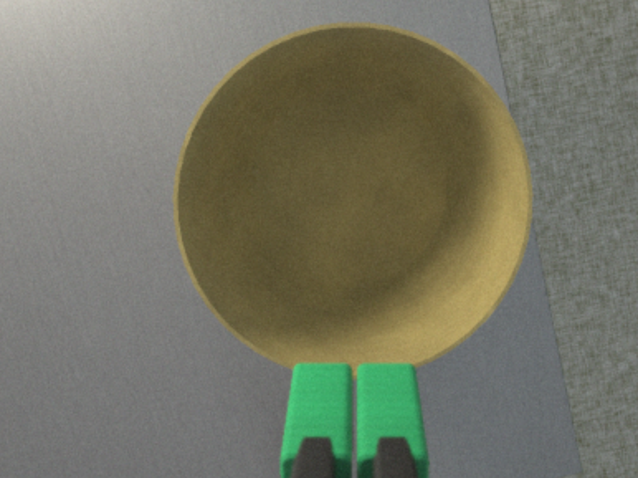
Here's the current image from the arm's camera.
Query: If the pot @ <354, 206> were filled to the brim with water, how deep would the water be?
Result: 147 mm
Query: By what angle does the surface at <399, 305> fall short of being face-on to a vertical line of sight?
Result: 71°
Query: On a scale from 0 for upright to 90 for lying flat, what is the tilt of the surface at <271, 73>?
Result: 11°
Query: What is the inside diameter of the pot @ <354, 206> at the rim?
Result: 248 mm
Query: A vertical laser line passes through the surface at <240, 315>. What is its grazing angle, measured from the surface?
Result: 4°
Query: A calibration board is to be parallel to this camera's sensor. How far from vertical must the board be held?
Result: 81°
